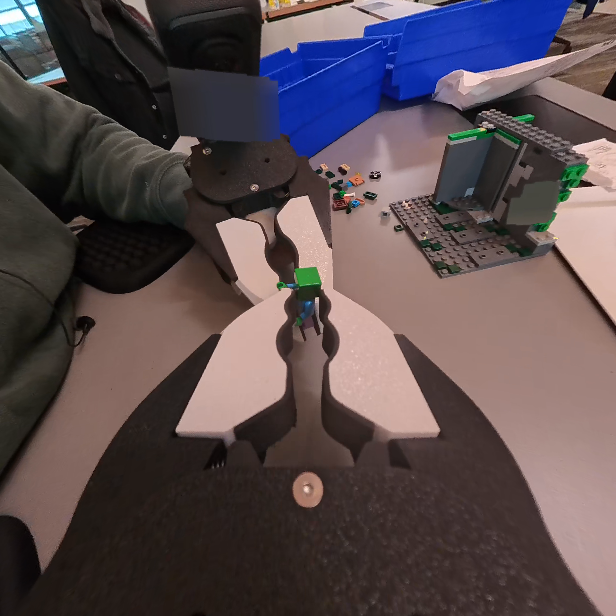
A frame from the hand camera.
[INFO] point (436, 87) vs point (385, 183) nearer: point (385, 183)
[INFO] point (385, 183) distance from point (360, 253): 5.5 in
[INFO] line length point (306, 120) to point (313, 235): 12.1 in
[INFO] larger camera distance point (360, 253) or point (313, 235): point (360, 253)
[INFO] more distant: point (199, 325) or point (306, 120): point (306, 120)
